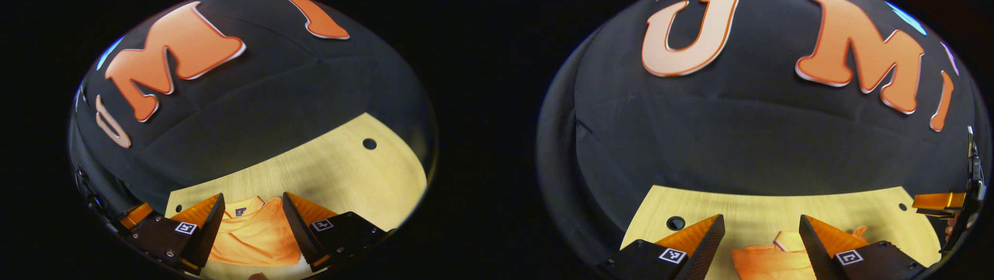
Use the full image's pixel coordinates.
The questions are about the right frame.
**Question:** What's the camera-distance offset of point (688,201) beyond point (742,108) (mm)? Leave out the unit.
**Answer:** 88

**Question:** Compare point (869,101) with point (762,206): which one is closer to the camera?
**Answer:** point (869,101)

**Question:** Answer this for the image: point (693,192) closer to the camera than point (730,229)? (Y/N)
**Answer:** N.

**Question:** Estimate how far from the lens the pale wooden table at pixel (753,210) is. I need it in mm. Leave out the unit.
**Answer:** 393

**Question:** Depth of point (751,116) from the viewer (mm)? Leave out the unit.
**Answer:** 329

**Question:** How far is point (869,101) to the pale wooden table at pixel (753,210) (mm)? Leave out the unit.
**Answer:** 453

